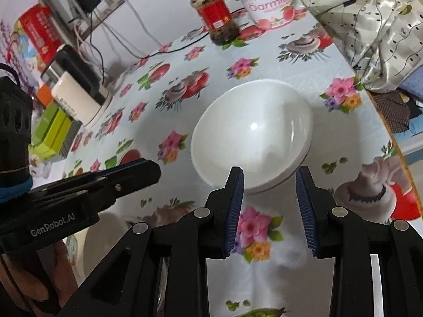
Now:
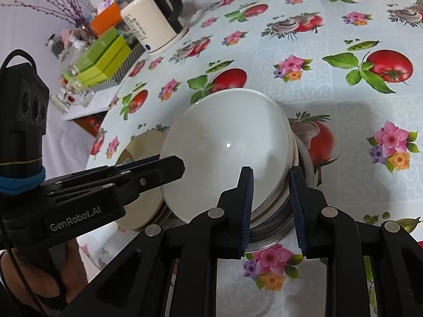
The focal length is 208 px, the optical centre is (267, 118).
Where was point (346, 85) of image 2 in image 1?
hidden
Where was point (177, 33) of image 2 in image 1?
[101, 105]
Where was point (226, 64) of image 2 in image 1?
[128, 144]
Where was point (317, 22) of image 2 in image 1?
[202, 83]
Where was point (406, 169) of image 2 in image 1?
[267, 259]
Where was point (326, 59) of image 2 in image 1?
hidden
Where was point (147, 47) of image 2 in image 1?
[80, 122]
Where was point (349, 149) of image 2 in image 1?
hidden
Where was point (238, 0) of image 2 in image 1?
[151, 60]
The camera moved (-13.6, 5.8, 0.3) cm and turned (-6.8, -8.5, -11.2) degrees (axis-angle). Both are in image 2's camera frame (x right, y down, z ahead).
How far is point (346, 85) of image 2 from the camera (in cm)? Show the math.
Same point in image 1: hidden, so can't triangulate
Depth by eye ≈ 24.7 cm
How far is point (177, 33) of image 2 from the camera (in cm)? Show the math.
Same point in image 1: (101, 105)
Lens distortion: too large to triangulate
Depth by eye ≈ 51.1 cm
